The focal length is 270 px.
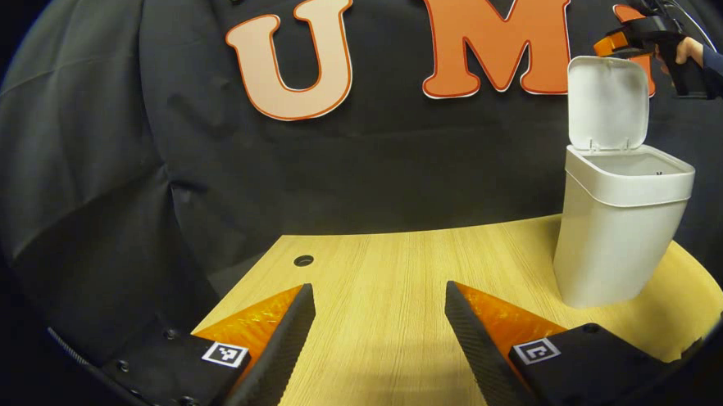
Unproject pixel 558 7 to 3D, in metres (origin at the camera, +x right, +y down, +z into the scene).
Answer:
(0.420, -0.461, 0.279)

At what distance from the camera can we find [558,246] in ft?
1.400

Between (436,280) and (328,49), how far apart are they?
0.581m

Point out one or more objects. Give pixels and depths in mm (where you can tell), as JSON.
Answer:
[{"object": "white bin", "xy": [620, 230]}, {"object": "wooden counter", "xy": [378, 268], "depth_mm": 587}]

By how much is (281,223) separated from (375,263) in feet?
0.959

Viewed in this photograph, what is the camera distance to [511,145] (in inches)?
19.40

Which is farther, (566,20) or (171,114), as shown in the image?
(171,114)

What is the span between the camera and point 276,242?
29.78 inches

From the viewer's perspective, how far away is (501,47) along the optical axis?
37.6cm

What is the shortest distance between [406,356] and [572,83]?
58.9 cm

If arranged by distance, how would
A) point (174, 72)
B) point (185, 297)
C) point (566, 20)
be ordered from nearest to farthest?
point (566, 20) → point (174, 72) → point (185, 297)

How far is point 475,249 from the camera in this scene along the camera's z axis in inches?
22.55

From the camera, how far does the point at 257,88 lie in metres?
0.502

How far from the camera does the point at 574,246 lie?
1.096 ft

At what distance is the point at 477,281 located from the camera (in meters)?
0.481

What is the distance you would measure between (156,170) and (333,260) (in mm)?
522

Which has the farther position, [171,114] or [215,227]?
[215,227]

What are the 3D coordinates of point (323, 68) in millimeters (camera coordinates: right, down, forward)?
(-81, -303, 458)
